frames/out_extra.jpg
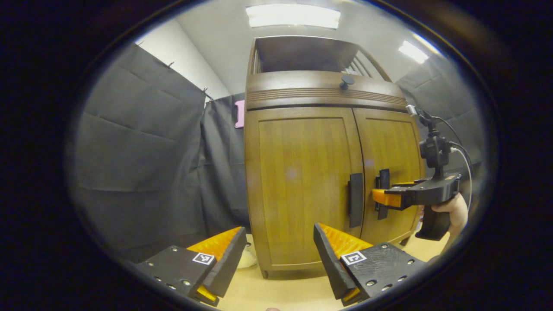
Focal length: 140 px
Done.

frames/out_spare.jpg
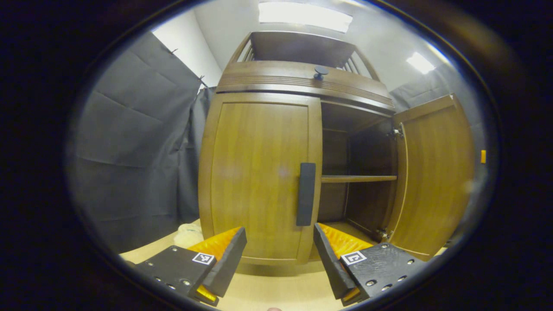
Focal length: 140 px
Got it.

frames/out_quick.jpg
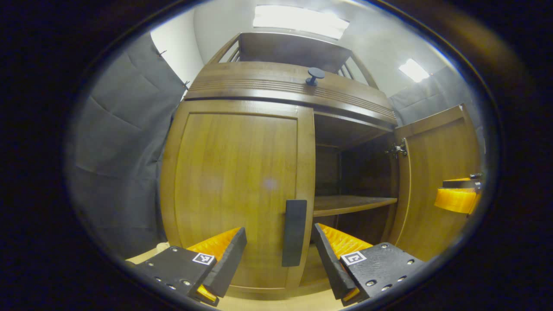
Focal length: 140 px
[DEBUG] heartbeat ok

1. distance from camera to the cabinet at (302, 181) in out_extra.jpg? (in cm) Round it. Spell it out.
Twenty-five centimetres
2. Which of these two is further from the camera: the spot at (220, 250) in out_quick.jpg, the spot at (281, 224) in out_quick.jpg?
The spot at (281, 224) in out_quick.jpg
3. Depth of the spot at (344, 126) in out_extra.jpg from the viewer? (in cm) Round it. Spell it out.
Twenty-five centimetres
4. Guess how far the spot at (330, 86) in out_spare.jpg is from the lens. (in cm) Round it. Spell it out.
Thirty-four centimetres
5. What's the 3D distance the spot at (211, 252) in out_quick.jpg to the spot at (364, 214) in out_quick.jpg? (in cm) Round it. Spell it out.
Fifty-eight centimetres
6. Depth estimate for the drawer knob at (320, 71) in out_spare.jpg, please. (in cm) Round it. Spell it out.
Thirty-one centimetres
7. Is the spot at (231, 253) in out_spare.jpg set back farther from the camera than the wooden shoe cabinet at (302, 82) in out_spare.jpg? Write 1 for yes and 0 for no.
0
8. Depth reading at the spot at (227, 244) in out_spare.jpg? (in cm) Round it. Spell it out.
Ten centimetres
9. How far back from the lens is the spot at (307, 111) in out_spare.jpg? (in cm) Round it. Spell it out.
Thirty-three centimetres
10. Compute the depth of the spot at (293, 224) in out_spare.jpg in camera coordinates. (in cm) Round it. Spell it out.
Thirty-two centimetres
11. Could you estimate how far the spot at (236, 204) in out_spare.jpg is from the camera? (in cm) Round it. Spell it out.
Thirty-two centimetres
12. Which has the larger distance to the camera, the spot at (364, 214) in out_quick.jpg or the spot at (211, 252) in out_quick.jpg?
The spot at (364, 214) in out_quick.jpg
